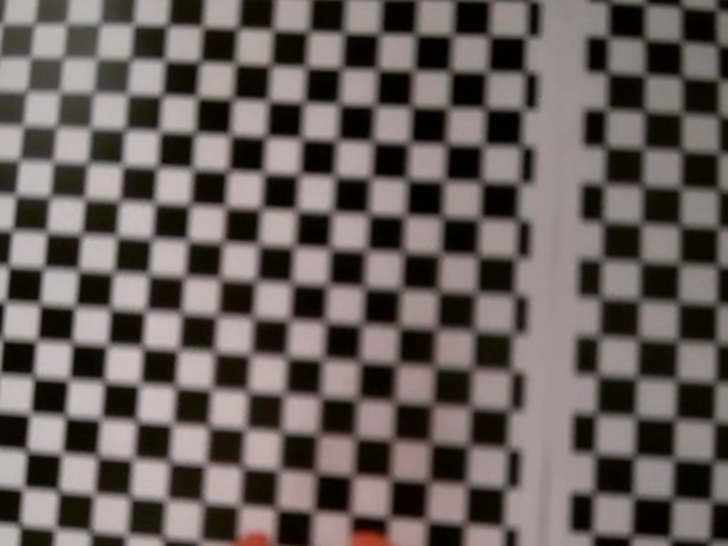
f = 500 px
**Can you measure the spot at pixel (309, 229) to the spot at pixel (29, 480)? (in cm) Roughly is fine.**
~6 cm

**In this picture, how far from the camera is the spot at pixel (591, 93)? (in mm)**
~81 mm

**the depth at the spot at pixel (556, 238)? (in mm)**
~79 mm

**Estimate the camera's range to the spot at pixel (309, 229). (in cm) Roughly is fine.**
~8 cm

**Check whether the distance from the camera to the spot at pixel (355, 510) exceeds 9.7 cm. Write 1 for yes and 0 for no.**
0

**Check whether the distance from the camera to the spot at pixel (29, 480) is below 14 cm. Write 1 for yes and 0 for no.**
1

